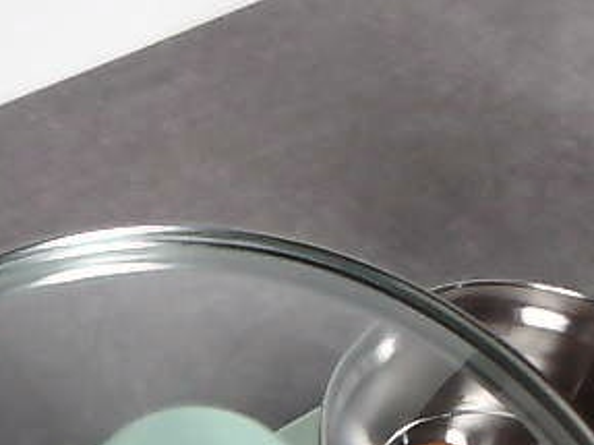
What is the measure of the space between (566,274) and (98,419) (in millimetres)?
455

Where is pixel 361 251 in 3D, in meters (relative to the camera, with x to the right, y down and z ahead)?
(0.038, 0.018, 0.569)

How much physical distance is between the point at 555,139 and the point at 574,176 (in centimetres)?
3.6

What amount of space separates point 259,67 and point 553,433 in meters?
0.531

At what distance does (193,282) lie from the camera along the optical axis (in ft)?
0.602

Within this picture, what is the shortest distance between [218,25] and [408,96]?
149 mm

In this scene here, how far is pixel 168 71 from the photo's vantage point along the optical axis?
2.151ft

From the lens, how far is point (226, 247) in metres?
0.188

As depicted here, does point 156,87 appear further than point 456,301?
Yes

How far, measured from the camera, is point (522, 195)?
620 millimetres

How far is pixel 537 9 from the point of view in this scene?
2.493ft

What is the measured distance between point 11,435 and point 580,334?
0.840 ft

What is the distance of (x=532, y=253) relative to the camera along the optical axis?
1.928ft

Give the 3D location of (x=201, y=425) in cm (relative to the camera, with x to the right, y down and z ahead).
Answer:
(-1.2, 2.5, 11.4)

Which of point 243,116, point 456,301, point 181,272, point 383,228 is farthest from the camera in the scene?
point 243,116

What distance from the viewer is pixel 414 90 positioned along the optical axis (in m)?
0.677

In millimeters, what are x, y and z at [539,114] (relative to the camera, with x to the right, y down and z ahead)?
(165, -74, 675)

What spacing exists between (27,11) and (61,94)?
6.5cm

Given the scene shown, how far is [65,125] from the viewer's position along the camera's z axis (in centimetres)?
60.7

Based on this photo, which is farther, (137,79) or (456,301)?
(137,79)

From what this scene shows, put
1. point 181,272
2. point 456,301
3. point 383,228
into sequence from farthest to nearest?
1. point 383,228
2. point 456,301
3. point 181,272

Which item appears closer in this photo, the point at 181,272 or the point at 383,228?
the point at 181,272

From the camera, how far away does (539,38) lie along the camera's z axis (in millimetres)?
735
